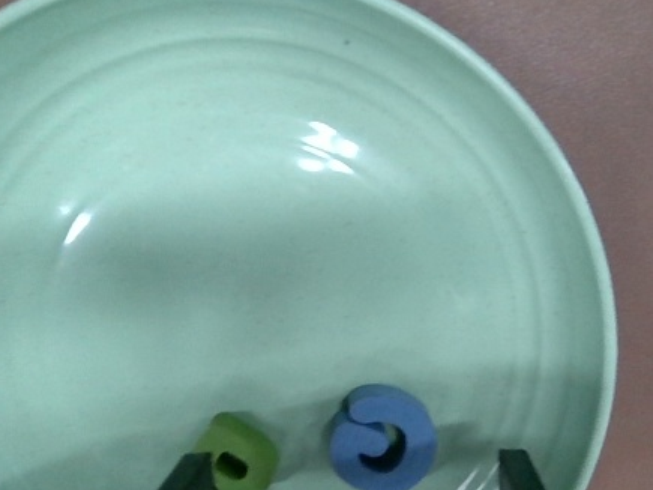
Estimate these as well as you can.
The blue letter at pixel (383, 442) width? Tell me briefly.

About 1.2 inches.

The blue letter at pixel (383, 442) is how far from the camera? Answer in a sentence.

The depth is 6.6 inches.

